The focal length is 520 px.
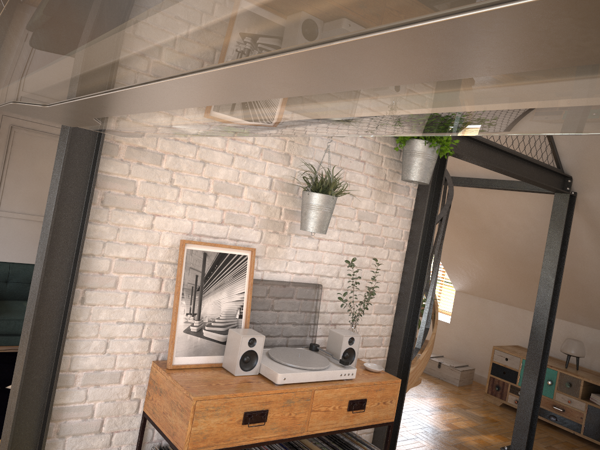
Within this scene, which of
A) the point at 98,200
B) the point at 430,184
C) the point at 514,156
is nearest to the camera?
the point at 98,200

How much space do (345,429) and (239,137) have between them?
5.10 ft

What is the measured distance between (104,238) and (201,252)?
454 mm

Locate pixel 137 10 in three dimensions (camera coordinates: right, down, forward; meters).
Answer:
(-0.06, -0.08, 0.21)

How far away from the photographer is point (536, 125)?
0.89 ft

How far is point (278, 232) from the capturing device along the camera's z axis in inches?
110

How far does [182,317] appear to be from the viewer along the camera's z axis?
2395 mm

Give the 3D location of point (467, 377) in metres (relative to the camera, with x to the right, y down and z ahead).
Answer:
(2.12, 2.20, 6.55)

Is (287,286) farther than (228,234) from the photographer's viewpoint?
Yes

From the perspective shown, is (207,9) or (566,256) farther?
(566,256)

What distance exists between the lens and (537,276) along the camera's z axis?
583 centimetres

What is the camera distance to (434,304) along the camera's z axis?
452 cm

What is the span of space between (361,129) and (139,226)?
6.90 feet

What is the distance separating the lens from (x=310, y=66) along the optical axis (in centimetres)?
23

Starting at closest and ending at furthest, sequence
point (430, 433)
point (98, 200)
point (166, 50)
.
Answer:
point (166, 50) < point (98, 200) < point (430, 433)

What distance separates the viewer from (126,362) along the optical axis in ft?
7.72

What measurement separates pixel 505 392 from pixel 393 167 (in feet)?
12.8

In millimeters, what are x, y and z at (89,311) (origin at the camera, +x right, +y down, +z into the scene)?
(-905, 466, 2230)

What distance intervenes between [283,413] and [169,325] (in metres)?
0.67

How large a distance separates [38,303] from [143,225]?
53cm

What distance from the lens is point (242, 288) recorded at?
2611 millimetres

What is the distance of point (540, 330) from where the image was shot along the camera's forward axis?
4577mm

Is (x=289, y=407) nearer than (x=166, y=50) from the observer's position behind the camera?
No
